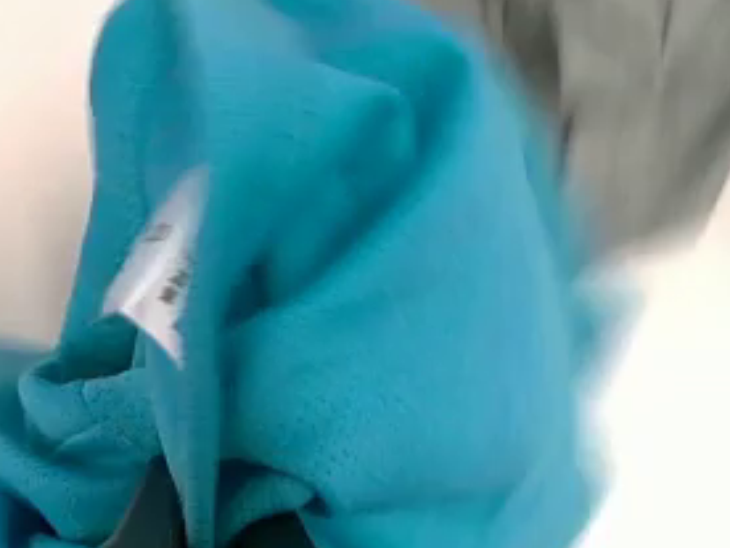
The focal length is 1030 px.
the spot at pixel (x=400, y=361) distance from viewpoint - 0.127 metres
the spot at pixel (x=313, y=544) distance from viewpoint - 0.109 metres
the spot at pixel (x=712, y=54) distance from viewpoint - 0.418 metres
the spot at pixel (x=572, y=197) distance from viewpoint - 0.400 metres
the spot at pixel (x=453, y=390) distance from viewpoint - 0.130 metres
